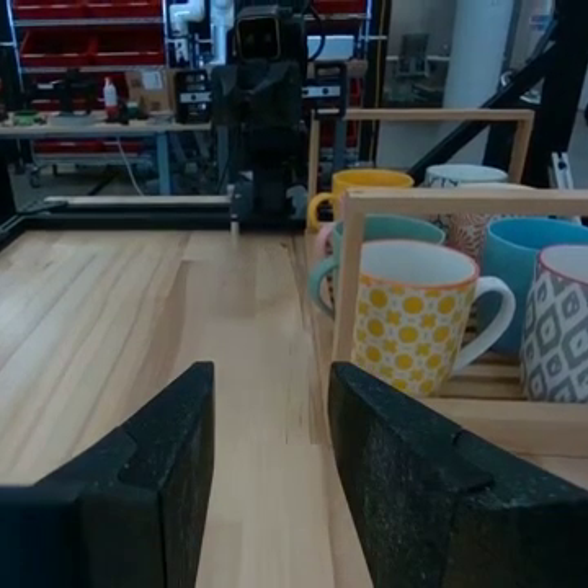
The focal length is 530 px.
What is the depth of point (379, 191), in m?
0.29
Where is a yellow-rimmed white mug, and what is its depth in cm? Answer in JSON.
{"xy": [422, 285], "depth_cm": 31.3}
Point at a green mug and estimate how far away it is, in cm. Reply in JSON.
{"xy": [386, 226], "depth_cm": 47.4}
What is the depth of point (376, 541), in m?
0.08
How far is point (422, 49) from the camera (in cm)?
441.1
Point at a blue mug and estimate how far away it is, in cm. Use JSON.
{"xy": [502, 262], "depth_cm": 41.2}
